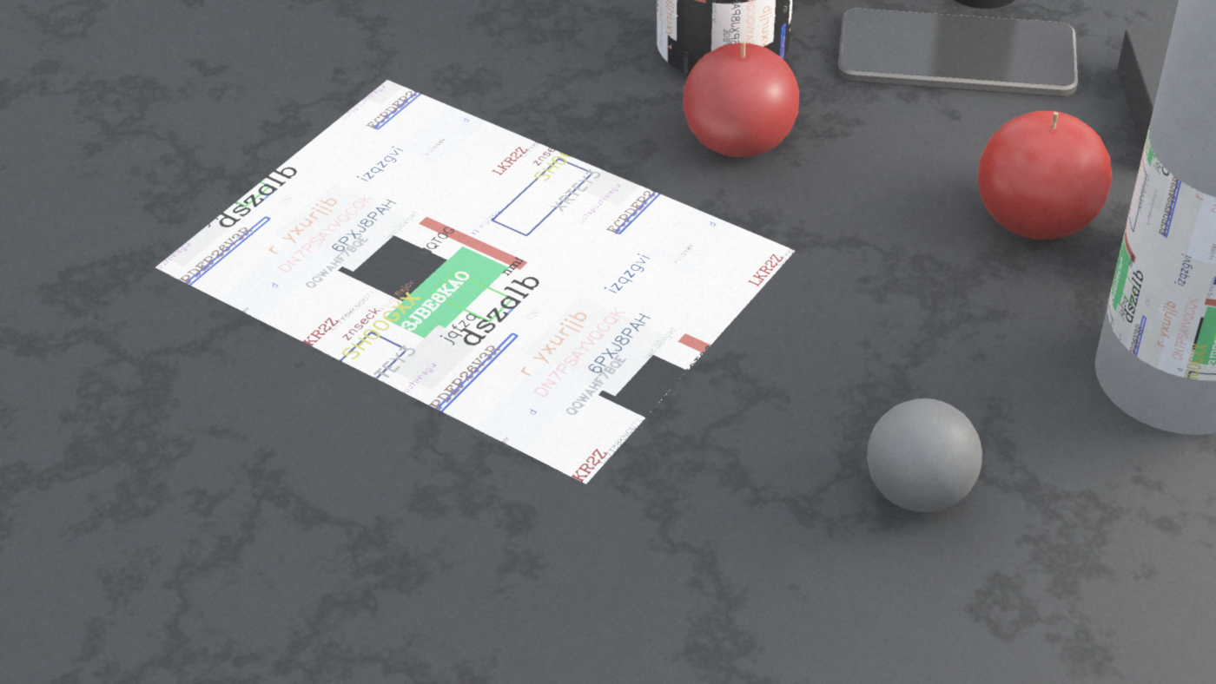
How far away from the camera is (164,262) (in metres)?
1.08

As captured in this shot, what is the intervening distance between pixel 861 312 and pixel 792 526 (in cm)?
15.9

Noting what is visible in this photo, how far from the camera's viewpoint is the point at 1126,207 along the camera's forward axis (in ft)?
3.62

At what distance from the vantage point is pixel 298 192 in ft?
3.69

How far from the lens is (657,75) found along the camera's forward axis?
1.20 m

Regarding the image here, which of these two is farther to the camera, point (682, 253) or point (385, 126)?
point (385, 126)

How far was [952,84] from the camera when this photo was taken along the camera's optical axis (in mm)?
1182

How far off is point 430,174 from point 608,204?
0.11 meters

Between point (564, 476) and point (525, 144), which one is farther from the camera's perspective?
point (525, 144)

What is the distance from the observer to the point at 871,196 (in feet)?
3.65

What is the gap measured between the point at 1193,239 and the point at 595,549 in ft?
1.05

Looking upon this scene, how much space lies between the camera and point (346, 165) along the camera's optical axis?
1.14 metres

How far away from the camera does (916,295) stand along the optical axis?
105.3cm

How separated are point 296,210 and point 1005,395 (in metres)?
0.42

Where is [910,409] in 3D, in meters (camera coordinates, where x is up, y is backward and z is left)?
(-0.033, -0.918, -0.146)

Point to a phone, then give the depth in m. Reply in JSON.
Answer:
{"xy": [958, 52], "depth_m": 1.199}

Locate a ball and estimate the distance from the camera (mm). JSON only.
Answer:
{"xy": [924, 455], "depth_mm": 903}

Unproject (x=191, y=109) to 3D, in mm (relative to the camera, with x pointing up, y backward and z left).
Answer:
(145, -1183, 260)

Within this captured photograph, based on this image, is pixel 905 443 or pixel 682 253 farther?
pixel 682 253
